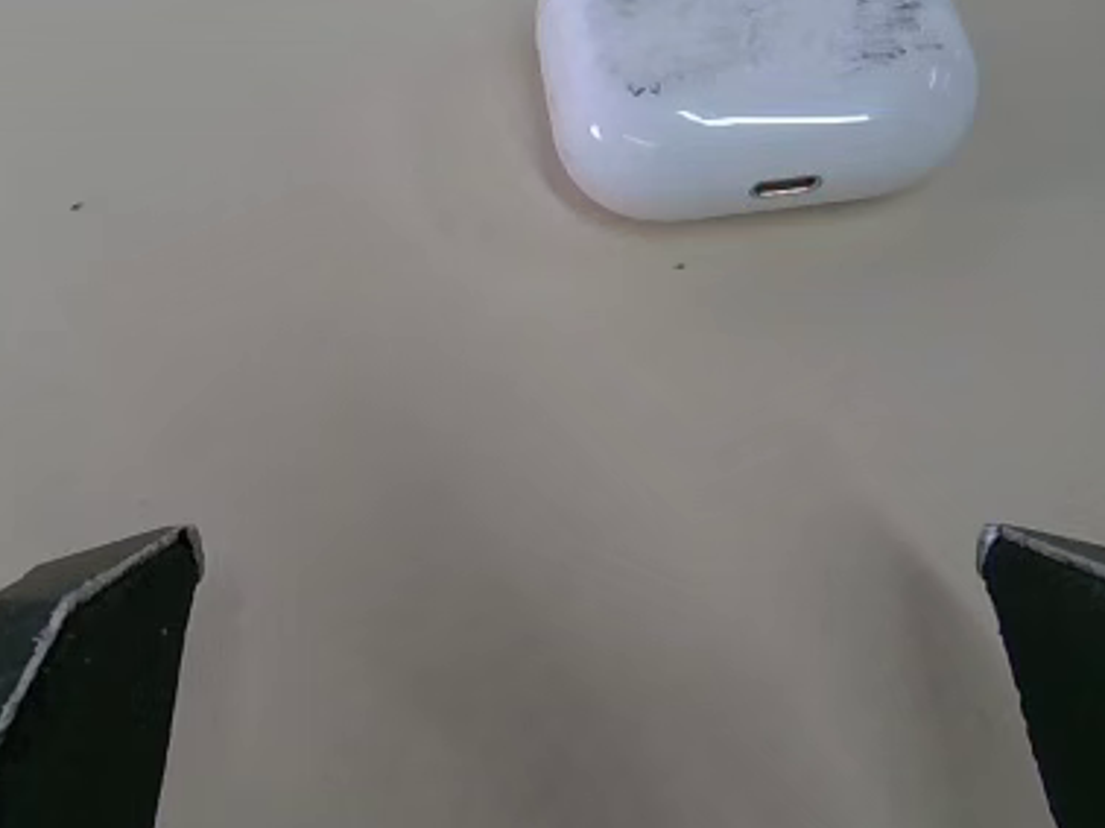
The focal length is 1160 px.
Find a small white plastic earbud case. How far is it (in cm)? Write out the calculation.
Location: (755, 57)
Edge pixels: (546, 85), (964, 31)
Size in the image = √((964 - 546)² + (85 - 31)²) = 421 px
Real size ≈ 4.7 cm
Depth = focal length × real size / size in the image = 1160 × 4.7 / 421 = 13.0 cm
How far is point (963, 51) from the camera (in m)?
0.127
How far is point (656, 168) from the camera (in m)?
0.127
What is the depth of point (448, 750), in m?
0.107
